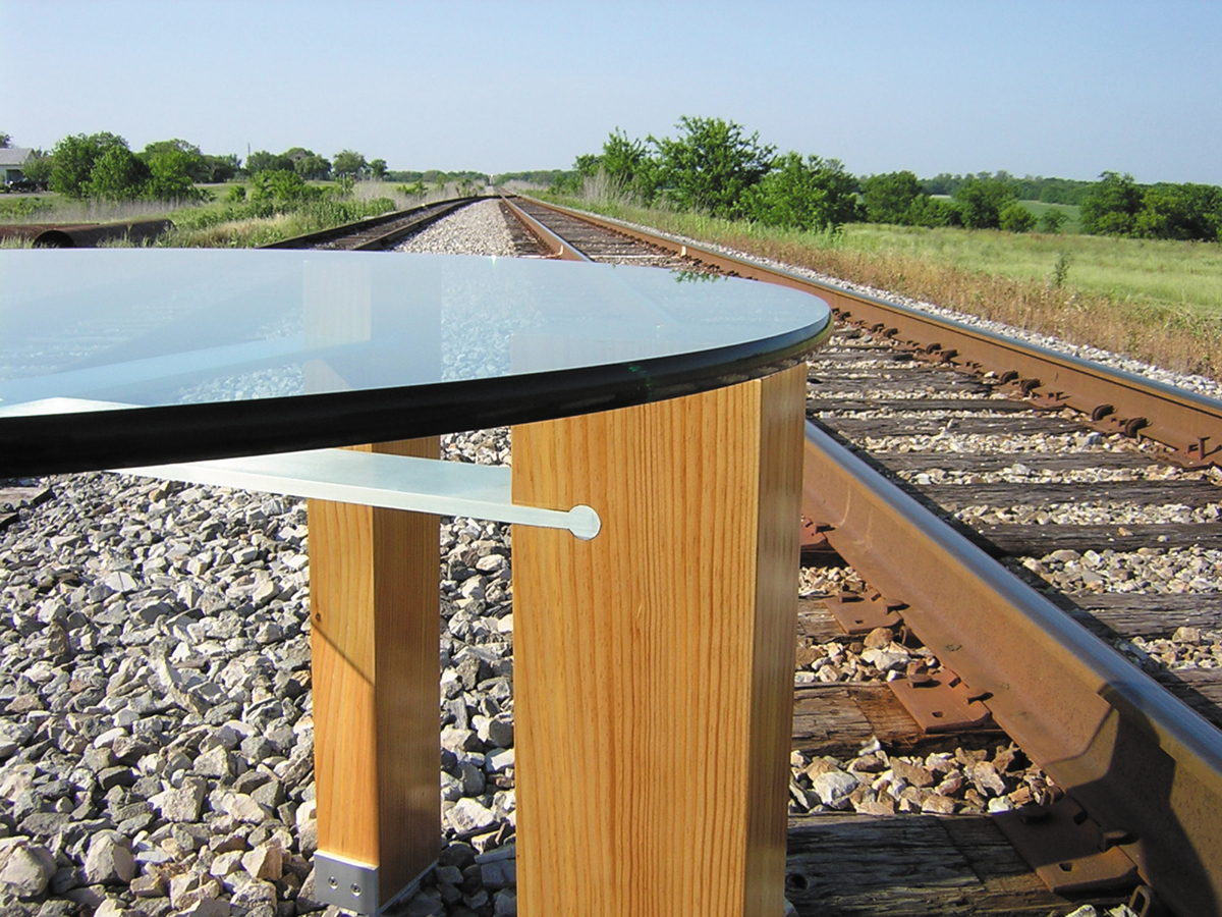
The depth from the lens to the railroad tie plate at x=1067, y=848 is 138.1 centimeters.
